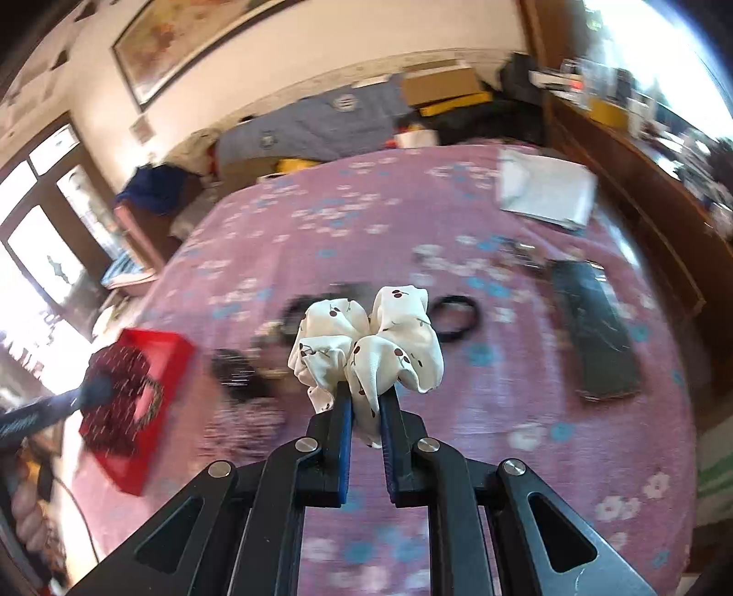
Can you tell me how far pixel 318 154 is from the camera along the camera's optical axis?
1441 millimetres

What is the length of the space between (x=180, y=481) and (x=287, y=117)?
72.90 inches

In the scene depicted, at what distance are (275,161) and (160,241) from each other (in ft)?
3.13

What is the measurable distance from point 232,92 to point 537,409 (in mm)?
2410

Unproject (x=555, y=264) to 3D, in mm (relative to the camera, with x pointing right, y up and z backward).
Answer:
(213, 57, -253)

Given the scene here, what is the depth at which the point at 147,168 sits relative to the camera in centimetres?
127.4

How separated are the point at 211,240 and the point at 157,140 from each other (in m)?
2.61

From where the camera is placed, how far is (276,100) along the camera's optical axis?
146.6 cm

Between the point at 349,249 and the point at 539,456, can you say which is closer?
the point at 539,456

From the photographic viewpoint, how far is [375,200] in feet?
1.45

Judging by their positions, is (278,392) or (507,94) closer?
(278,392)

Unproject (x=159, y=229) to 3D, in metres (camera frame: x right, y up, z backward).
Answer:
(-1.379, 0.590, -1.482)

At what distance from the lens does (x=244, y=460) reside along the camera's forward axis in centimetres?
22.1

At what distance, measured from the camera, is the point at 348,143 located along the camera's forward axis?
1.36 metres

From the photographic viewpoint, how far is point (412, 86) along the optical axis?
88.0 cm

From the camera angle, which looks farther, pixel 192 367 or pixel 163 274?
pixel 163 274

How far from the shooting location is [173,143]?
6.051 feet

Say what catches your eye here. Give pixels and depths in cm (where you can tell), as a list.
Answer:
- dark phone (593, 339): 19.4 cm
- wooden shelf (642, 184)
- black hair tie (456, 319)
- purple flowered bedspread (458, 413): 20.9 cm
- tray (177, 353): 31.4 cm
